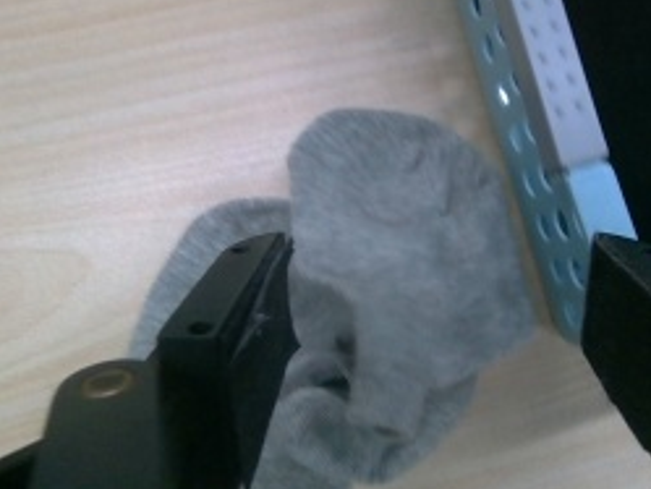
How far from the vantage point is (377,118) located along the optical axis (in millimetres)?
196

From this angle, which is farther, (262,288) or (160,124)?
(160,124)

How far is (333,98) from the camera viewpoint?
19.8 cm

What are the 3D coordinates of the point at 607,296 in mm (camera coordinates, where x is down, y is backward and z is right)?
(9, -89, 46)

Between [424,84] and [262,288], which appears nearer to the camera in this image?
[262,288]

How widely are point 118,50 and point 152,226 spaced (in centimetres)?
6.0

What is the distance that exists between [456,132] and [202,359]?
150 millimetres

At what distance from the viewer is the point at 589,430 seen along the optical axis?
0.196 metres

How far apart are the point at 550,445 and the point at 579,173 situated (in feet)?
0.401

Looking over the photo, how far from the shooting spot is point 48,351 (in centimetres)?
19.5

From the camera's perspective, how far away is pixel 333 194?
194 millimetres

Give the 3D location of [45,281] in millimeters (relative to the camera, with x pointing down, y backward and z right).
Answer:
(12, -196, -91)

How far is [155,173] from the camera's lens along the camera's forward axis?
0.645 feet

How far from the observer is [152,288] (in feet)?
0.637

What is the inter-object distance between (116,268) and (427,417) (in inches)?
4.57

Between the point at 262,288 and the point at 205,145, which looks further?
the point at 205,145

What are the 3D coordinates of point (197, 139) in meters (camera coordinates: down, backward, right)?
(-0.035, -0.197, -0.043)

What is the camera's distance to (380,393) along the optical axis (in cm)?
18.8

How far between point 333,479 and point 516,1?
0.512 feet

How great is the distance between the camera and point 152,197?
197 millimetres

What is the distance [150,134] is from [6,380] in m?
0.092
